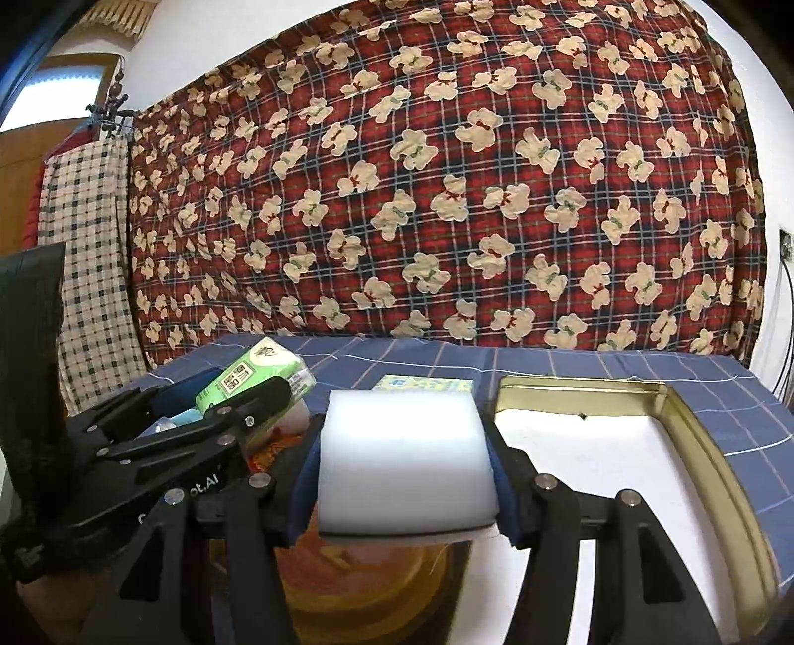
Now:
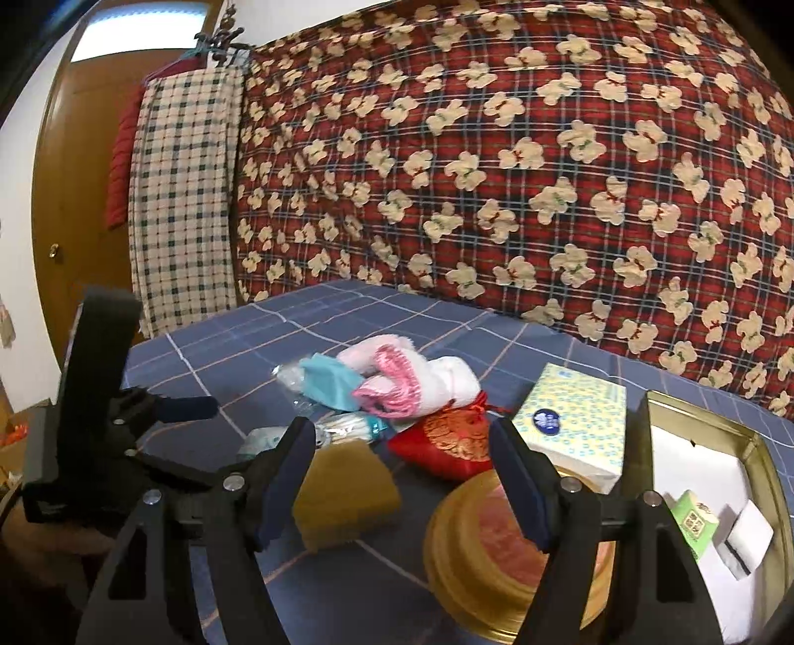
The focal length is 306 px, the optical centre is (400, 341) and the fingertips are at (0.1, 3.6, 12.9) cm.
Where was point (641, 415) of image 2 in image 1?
[494, 403]
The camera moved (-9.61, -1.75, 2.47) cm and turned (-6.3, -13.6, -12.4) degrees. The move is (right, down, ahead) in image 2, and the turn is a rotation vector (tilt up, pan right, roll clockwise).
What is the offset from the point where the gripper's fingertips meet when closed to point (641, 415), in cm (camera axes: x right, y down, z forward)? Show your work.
Match in image 1: (494, 403)
Lens distortion: too large to triangulate
Depth by eye ≈ 21.8 cm
Right of the camera ≈ 23.0 cm
Down from the camera ≈ 7.0 cm
From the fingertips = (right, down, depth) − fingertips = (23.0, 7.0, 21.8) − (0.1, 3.6, 12.9) = (22.9, 3.4, 8.9) cm
Between the fingers? no
